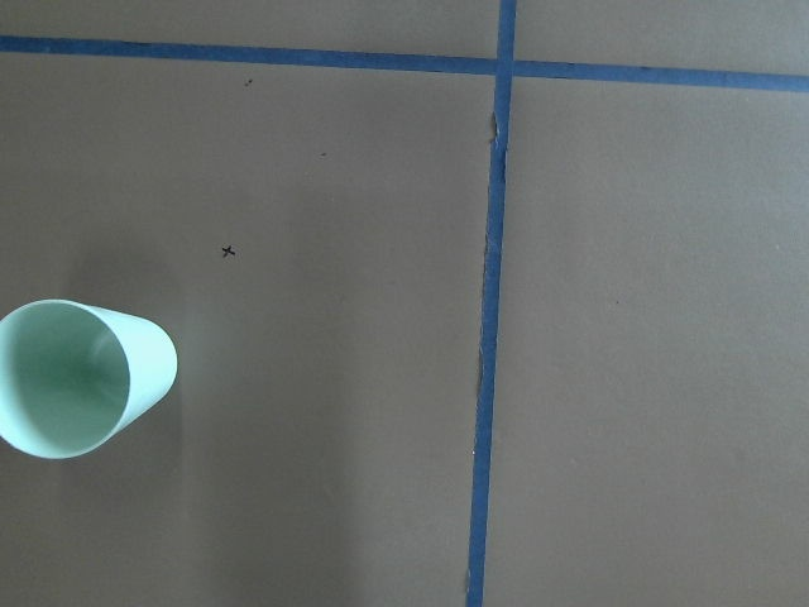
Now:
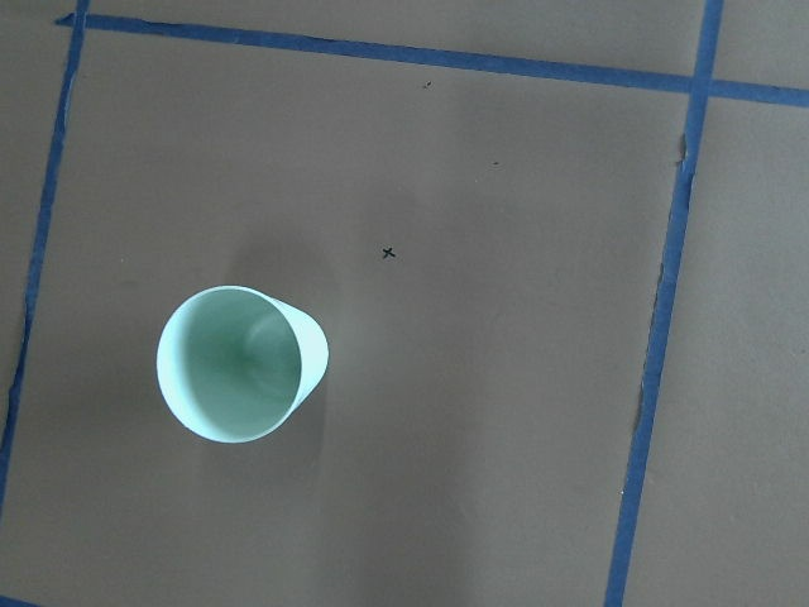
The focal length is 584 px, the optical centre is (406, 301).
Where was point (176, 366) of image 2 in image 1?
[3, 386]
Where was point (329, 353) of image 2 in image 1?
[178, 356]
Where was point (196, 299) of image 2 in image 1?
[12, 316]
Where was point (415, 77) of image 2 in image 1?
[235, 75]
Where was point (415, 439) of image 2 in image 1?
[274, 430]
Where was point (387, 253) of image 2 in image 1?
[226, 252]
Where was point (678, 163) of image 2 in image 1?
[491, 141]
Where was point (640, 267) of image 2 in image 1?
[467, 241]
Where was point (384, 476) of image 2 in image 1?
[248, 470]
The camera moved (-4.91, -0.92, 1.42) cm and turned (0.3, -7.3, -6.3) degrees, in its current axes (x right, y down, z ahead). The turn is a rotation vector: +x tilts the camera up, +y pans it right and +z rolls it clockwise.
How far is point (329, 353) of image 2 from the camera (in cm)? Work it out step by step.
Match in image 1: (178, 356)
Lens distortion: small
Without the rotation = (178, 356) rotated by (-0.3, 7.3, 6.3) degrees = (255, 336)
Disparity in x = 255 - 329 = -74 px
Pixels from centre = 255 - 406 = -151 px
Depth = (focal length * move right - pixels from centre * move ahead) / disparity = (584 * (-4.91) - (-151) * 1.42) / (-74) = (-2867.44 - (-214.42)) / (-74) = -2653.02 / (-74) = 35.9 cm
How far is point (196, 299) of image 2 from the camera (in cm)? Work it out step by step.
Match in image 1: (12, 316)
Lens distortion: small
Without the rotation = (12, 316) rotated by (-0.3, 7.3, 6.3) degrees = (113, 282)
Disparity in x = 113 - 196 = -83 px
Pixels from centre = 113 - 406 = -293 px
Depth = (focal length * move right - pixels from centre * move ahead) / disparity = (584 * (-4.91) - (-293) * 1.42) / (-83) = (-2867.44 - (-416.06)) / (-83) = -2451.38 / (-83) = 29.5 cm
